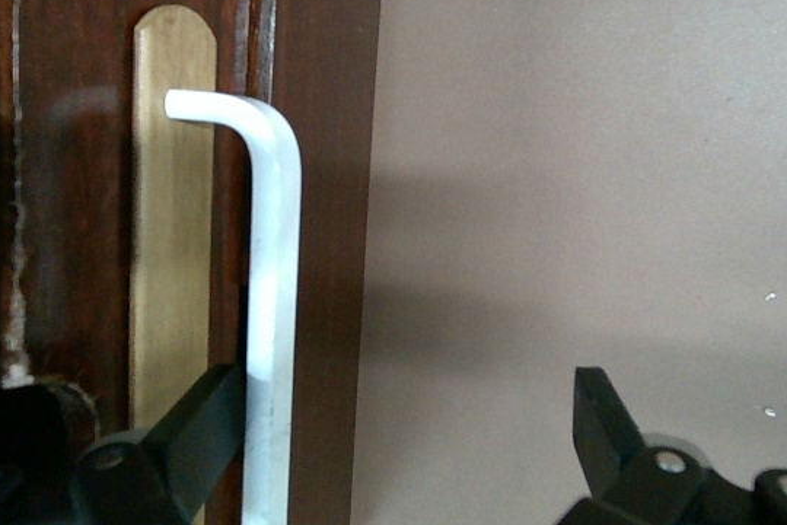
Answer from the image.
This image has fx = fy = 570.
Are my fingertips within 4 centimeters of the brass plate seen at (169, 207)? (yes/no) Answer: No
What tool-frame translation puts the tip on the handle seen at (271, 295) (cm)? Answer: Left: 3.2 centimeters, up: 3.7 centimeters, back: 2.3 centimeters
